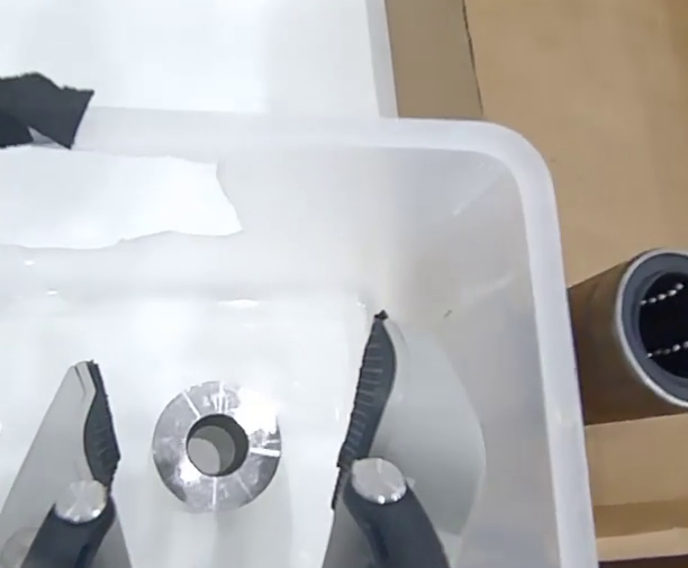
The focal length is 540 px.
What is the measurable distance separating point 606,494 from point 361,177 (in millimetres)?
171

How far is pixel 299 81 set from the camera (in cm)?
25.6

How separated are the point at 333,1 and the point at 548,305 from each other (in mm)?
205

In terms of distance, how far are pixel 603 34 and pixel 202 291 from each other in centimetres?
24.7

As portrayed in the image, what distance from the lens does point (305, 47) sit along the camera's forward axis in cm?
26.3

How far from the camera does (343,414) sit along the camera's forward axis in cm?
21.0

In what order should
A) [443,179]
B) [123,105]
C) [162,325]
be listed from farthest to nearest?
1. [123,105]
2. [162,325]
3. [443,179]

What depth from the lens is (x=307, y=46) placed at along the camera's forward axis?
0.864ft

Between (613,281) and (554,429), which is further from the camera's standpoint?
(613,281)

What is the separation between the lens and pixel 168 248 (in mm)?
180

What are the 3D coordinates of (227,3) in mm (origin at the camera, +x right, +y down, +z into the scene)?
(-55, -130, 261)

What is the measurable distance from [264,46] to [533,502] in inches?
8.72

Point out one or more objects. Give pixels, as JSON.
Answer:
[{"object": "clear bin", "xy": [539, 242]}]

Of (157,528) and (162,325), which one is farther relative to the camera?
(162,325)

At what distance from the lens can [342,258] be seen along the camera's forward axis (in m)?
0.200

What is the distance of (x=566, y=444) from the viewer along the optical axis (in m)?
0.125

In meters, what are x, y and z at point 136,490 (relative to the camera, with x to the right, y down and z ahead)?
(-0.076, 0.076, 0.182)

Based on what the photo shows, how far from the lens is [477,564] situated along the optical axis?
0.146 m
